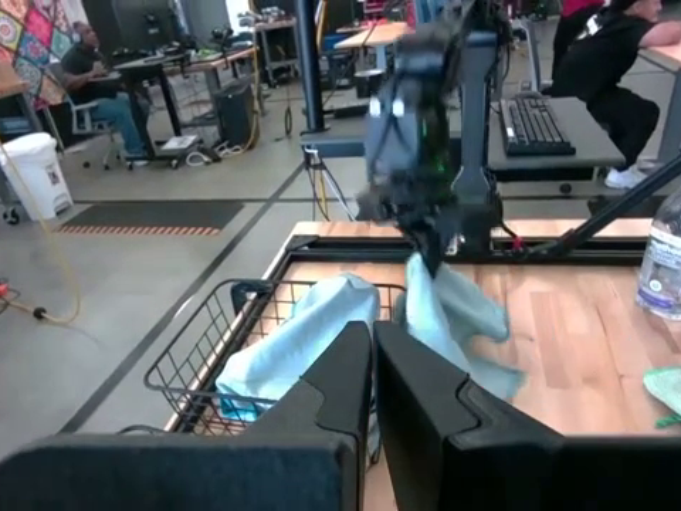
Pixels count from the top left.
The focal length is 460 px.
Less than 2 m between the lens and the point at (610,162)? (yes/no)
yes
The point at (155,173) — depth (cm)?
457.5
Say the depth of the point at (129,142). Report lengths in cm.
477.9
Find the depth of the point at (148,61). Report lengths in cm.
439.7
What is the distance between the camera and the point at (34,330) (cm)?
240.7
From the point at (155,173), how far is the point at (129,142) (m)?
0.552
